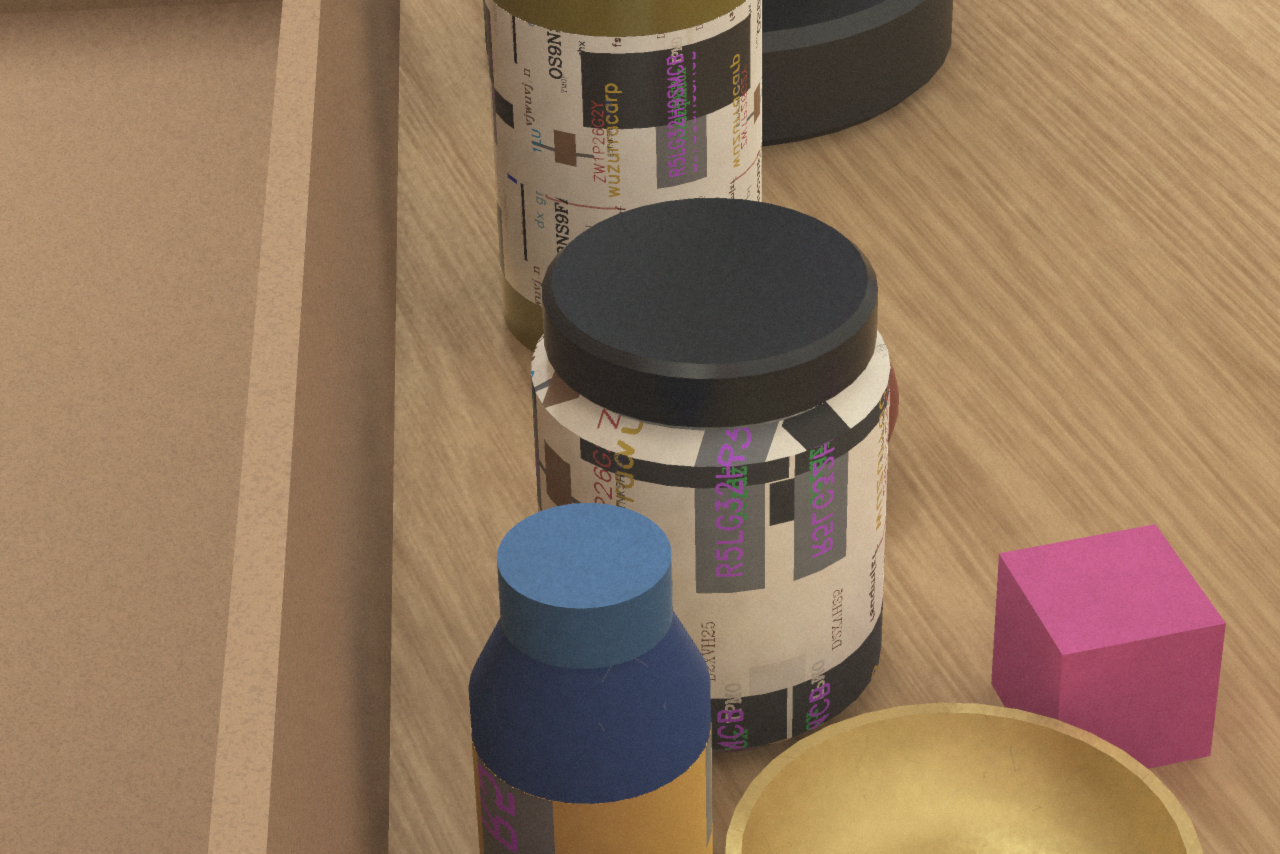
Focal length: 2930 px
The width of the block is 0.05 m.
The direct distance between the block at pixel x=1111, y=643 and the jar at pixel x=731, y=439 works out to 0.09 m.
